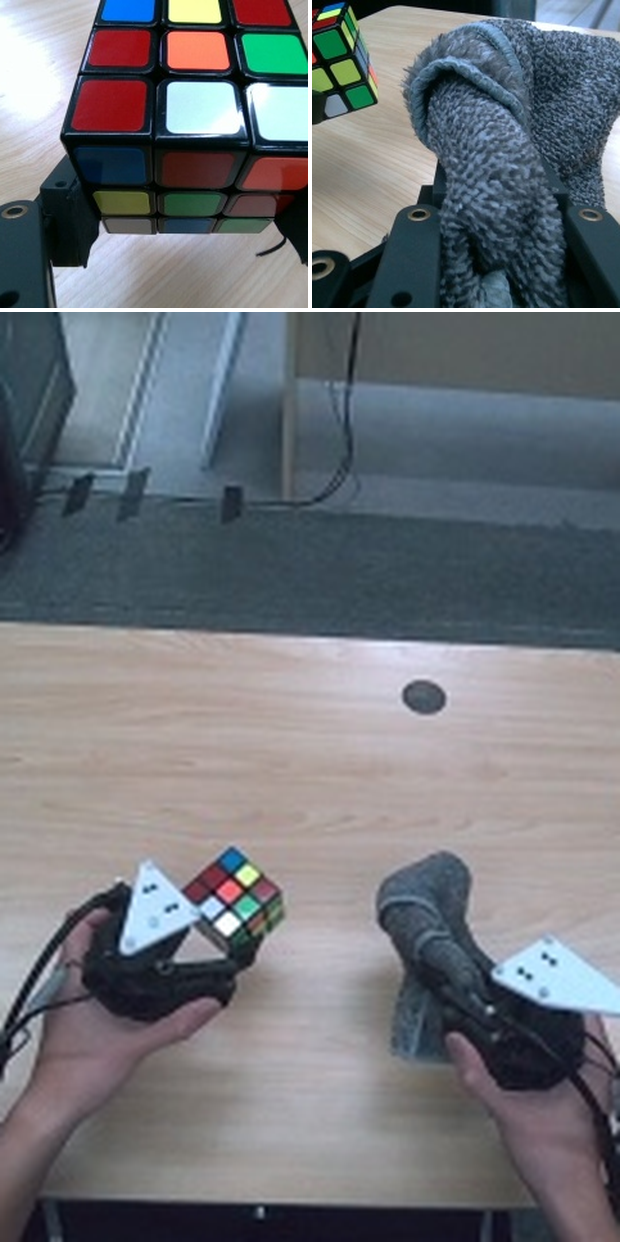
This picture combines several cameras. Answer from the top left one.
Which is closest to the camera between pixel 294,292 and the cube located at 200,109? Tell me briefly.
The cube located at 200,109 is closer.
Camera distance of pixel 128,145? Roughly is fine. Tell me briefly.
62 millimeters.
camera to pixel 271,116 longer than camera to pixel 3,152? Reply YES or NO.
NO
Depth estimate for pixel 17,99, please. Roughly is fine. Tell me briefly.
It's about 251 millimeters away.
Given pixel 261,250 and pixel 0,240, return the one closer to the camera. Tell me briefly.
Pixel 0,240 is closer to the camera.
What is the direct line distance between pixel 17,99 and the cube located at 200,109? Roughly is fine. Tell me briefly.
approx 234 millimeters
